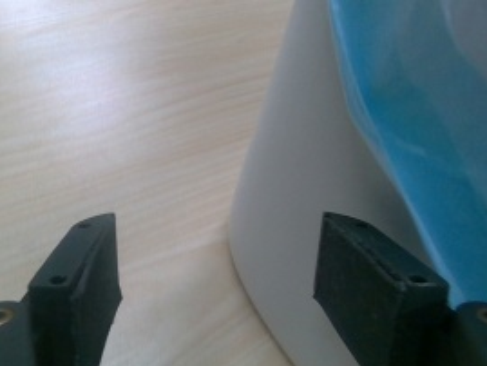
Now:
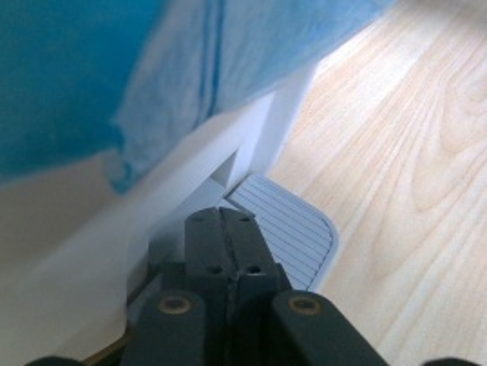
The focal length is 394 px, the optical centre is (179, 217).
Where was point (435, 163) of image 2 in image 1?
out of view
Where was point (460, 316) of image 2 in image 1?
out of view
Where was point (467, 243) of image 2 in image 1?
out of view
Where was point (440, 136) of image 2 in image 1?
out of view
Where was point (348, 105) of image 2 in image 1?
out of view
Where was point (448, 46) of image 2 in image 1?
out of view
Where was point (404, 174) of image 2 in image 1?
out of view
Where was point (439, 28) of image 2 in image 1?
out of view
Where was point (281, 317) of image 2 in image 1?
on the gripper
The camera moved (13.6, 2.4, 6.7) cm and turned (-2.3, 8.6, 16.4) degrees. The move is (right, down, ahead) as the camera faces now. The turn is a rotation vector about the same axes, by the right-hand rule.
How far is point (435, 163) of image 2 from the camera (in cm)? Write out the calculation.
Match in image 1: out of view, so can't triangulate
Depth ≈ 17.2 cm
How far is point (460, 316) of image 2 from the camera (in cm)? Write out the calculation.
Match in image 1: out of view, so can't triangulate
Depth ≈ 12.8 cm
